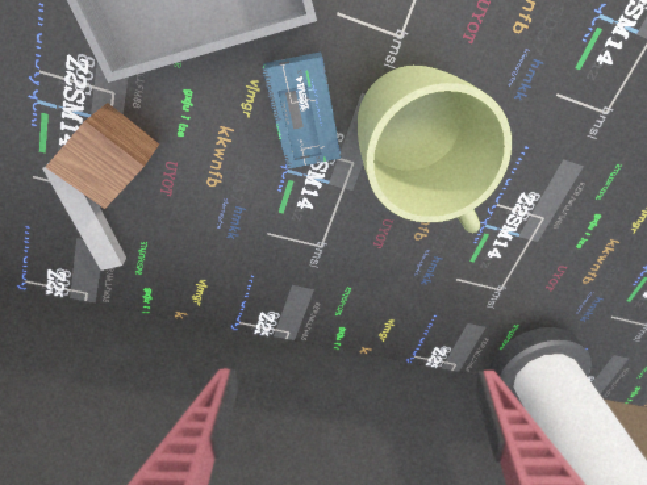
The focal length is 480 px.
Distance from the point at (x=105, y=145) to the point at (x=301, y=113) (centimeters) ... 11.9
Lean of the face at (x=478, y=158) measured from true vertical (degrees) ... 2
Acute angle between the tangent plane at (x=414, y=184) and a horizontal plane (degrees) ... 86
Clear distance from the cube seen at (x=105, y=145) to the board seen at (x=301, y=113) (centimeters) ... 8.2
